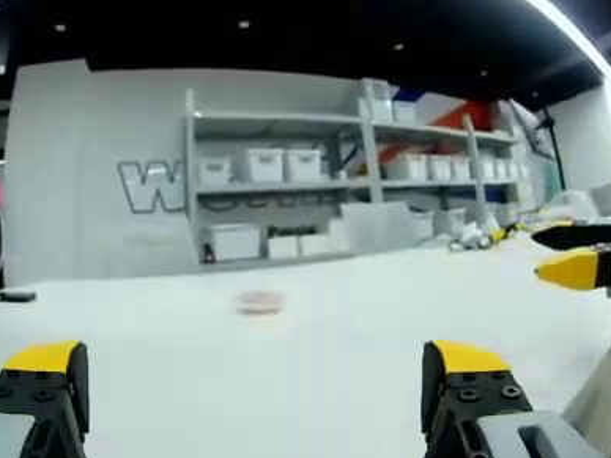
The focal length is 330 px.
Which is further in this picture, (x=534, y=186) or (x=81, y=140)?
(x=534, y=186)

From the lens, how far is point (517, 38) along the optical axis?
294.6cm

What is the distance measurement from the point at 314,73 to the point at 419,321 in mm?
3634

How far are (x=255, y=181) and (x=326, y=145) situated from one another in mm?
1277

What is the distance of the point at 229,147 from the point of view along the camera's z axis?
116.00 inches

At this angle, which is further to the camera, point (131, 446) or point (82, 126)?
point (82, 126)

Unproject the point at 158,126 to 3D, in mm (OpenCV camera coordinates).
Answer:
(-1352, -946, 2778)

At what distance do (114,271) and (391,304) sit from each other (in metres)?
2.382

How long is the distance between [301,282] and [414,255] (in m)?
0.570

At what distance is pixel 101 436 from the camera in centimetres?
14.1

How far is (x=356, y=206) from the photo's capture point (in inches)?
63.73

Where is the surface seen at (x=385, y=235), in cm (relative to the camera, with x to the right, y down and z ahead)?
(40.3, 3.5, 165.7)

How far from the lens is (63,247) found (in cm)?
224.6

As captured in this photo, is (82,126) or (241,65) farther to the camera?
(241,65)

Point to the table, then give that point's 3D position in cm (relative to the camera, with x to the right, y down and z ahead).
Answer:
(219, 342), at (-9.4, 13.1, 35.8)

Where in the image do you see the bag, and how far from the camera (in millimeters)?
(262, 299), 578 millimeters

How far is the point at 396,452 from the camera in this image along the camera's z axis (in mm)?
139

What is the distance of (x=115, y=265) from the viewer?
2.259 metres

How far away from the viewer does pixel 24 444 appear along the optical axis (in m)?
0.037
